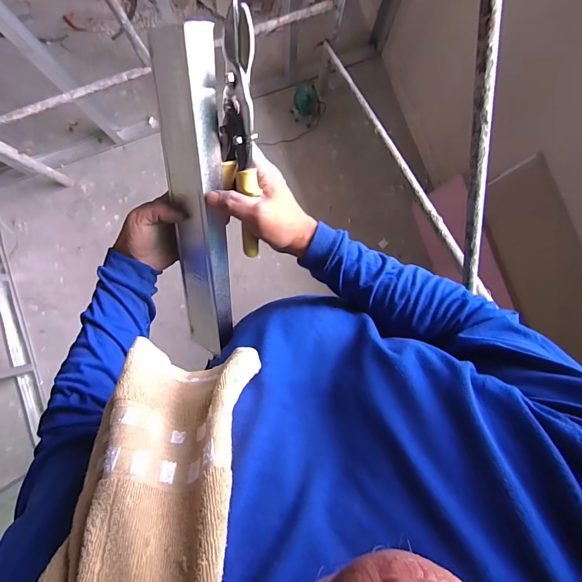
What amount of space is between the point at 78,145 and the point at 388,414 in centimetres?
168.8

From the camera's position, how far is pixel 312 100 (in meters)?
1.264

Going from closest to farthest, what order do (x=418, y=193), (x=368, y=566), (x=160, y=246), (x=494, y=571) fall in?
1. (x=368, y=566)
2. (x=494, y=571)
3. (x=160, y=246)
4. (x=418, y=193)

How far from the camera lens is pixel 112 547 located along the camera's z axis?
0.184 metres

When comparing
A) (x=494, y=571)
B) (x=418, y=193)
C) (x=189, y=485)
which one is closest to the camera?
(x=494, y=571)

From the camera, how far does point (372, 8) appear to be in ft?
4.293

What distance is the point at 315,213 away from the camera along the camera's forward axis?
1393 mm

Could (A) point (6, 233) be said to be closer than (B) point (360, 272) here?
No

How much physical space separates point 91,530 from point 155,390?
0.102m

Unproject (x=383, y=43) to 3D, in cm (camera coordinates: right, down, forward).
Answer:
(35.4, -95.5, 132.2)

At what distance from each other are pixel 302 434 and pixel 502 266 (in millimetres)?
1121

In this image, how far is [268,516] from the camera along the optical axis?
0.206m

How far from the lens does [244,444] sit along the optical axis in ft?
0.805

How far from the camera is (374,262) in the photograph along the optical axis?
40.0 centimetres

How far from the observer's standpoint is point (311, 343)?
1.183 ft

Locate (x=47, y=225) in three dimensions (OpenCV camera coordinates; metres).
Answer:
(-1.001, -0.272, 1.395)

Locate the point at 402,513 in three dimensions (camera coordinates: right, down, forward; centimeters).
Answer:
(6.2, 12.4, 19.8)

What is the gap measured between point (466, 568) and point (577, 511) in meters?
0.062

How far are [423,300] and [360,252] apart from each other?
0.287ft

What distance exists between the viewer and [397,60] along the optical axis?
1.300 m

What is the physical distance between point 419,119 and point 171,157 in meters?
1.258

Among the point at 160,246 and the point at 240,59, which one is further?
the point at 160,246
